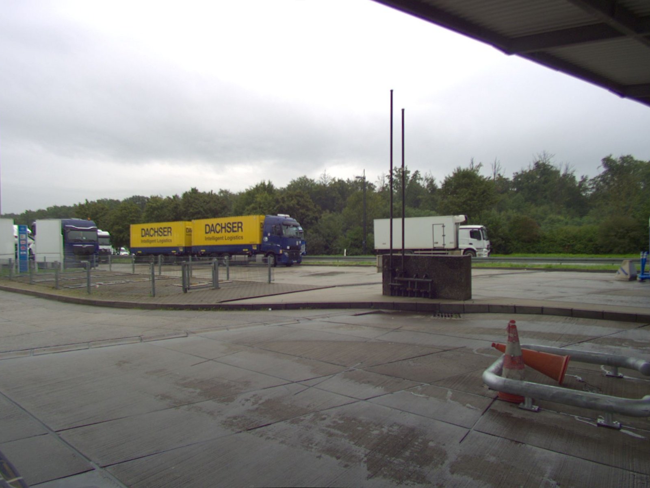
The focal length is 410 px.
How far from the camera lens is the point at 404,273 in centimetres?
1036

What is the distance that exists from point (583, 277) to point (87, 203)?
7937 centimetres

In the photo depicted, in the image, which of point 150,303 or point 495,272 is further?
point 495,272

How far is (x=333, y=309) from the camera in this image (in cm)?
952

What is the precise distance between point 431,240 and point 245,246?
1661 cm

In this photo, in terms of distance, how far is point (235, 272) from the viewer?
15803mm

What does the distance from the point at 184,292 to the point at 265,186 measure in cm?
4606

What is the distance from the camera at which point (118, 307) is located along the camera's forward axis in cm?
1014

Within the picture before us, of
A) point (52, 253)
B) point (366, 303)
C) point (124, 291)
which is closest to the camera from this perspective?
point (366, 303)

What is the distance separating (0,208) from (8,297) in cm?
1521

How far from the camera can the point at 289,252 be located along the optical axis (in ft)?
99.8

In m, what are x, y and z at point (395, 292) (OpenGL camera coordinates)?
(1.82, -1.23, -10.71)

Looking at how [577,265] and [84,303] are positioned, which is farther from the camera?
[577,265]

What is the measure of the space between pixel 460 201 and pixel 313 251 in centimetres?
1803

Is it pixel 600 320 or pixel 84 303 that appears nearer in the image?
pixel 600 320

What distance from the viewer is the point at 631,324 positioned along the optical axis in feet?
24.5

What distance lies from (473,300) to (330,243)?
143 feet

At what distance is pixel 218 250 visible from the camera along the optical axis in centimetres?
3348

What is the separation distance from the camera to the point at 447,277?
993 centimetres

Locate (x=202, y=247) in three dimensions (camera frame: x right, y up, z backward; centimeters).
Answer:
(-1063, -24, -3461)

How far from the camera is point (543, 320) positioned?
8.01 meters

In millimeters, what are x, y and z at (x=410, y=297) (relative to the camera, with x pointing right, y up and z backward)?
(2129, -1319, -10344)

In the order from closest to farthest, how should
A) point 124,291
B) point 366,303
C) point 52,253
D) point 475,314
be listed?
1. point 475,314
2. point 366,303
3. point 124,291
4. point 52,253
